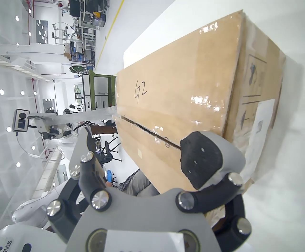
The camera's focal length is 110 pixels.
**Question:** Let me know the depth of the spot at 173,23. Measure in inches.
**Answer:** 13.2 in, roughly.

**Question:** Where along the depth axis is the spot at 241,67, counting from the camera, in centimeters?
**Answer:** Estimated at 8.2 cm.

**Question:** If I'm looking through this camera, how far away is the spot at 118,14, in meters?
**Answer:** 2.724 m.

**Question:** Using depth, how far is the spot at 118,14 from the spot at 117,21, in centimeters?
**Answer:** About 17.1 cm.

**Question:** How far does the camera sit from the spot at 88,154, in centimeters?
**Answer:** I'd say 8.4 cm.

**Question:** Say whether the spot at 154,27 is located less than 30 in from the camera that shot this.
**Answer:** yes

